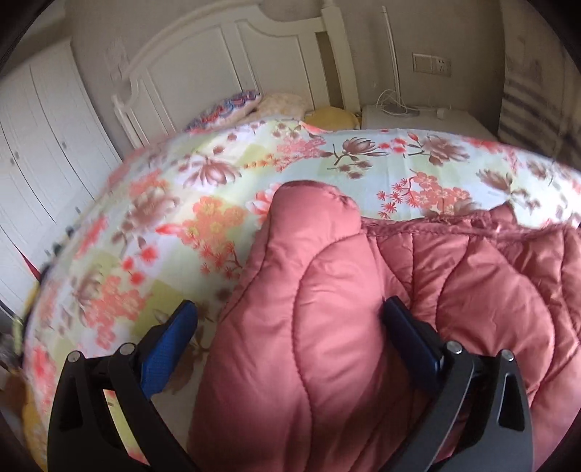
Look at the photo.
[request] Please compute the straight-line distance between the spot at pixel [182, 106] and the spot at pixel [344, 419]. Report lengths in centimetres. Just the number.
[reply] 137.1
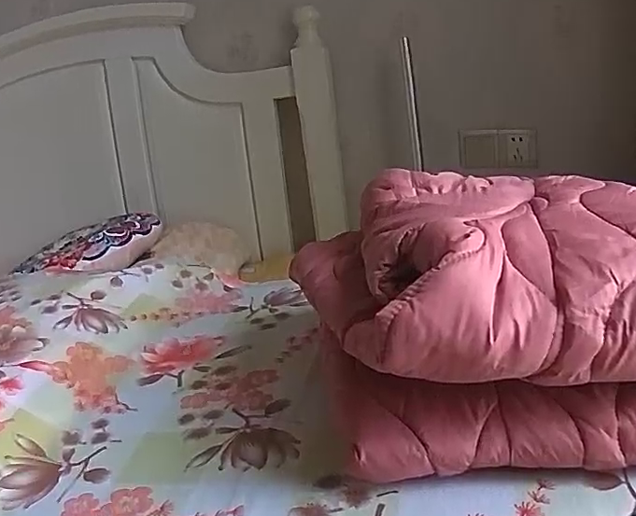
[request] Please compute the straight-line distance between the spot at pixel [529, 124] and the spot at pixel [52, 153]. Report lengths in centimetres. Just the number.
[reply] 112.6
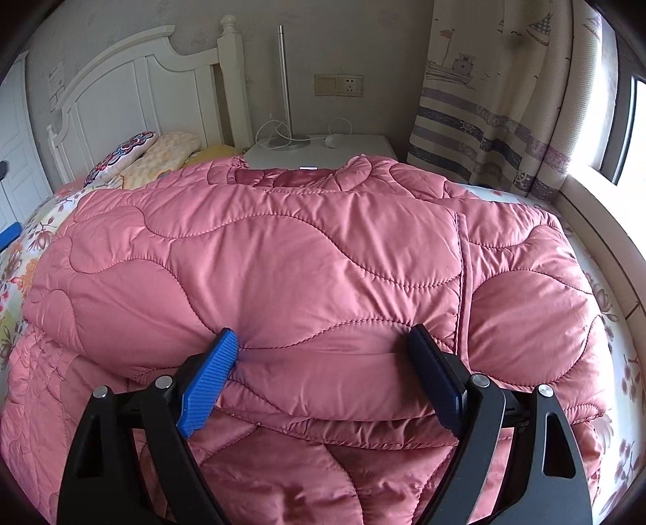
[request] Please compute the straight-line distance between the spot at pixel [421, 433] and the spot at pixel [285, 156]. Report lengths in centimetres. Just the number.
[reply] 79.2
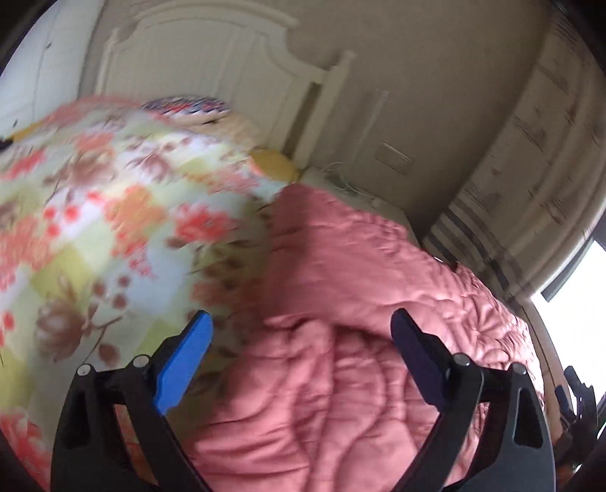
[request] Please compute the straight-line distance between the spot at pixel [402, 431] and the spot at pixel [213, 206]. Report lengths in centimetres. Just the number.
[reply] 30.7
